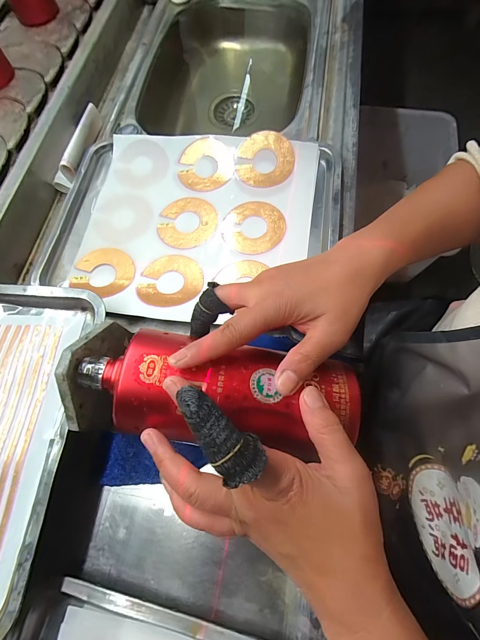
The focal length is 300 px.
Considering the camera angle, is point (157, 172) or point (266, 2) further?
point (266, 2)

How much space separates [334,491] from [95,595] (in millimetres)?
246

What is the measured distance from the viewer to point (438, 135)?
1.065 m

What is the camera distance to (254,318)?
0.215 metres

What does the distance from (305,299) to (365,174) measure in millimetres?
1394

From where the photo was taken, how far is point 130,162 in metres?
0.476

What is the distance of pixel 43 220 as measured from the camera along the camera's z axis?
1.647ft

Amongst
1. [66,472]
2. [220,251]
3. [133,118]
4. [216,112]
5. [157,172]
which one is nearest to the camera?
[66,472]

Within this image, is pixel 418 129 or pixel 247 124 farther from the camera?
pixel 418 129

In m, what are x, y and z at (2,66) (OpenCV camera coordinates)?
(-0.406, -0.433, 0.520)

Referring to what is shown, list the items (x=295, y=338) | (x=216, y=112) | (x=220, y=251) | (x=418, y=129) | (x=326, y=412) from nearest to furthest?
(x=326, y=412)
(x=295, y=338)
(x=220, y=251)
(x=216, y=112)
(x=418, y=129)

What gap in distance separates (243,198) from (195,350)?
29.9 centimetres

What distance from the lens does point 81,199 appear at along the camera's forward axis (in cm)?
45.6

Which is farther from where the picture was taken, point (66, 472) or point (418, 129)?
point (418, 129)

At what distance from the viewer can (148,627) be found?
259 mm

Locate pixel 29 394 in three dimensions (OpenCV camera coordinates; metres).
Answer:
(-0.213, 0.075, 0.308)

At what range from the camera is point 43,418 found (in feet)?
0.976

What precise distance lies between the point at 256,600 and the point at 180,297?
30.9cm

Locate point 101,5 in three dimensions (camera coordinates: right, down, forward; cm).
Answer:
(-27.9, -63.3, 61.3)

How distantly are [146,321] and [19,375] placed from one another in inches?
5.43

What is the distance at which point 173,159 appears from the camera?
468 millimetres

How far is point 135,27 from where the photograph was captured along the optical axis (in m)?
0.724

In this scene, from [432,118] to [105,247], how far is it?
119.2 cm
